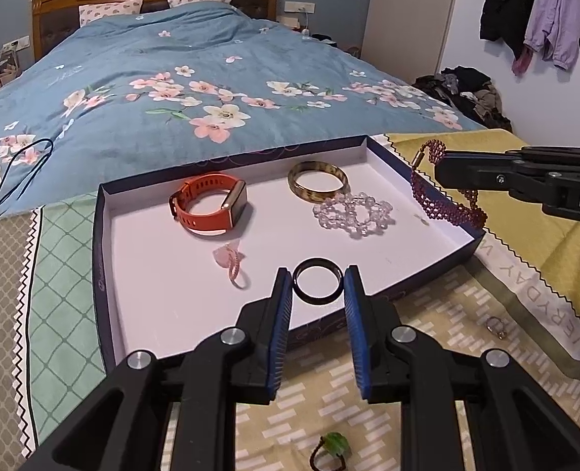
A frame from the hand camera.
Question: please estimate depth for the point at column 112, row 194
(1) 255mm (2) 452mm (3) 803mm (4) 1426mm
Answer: 1

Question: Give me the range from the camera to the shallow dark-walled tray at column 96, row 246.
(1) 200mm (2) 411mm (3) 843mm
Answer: 1

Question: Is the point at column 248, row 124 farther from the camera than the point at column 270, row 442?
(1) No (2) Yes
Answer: 2

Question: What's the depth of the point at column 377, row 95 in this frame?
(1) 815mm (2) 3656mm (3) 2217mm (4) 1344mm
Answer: 1

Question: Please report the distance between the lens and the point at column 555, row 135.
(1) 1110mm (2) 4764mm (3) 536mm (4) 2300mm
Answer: 1

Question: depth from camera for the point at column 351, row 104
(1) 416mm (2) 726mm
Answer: 2

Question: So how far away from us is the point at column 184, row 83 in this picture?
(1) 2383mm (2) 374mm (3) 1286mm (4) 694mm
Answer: 4

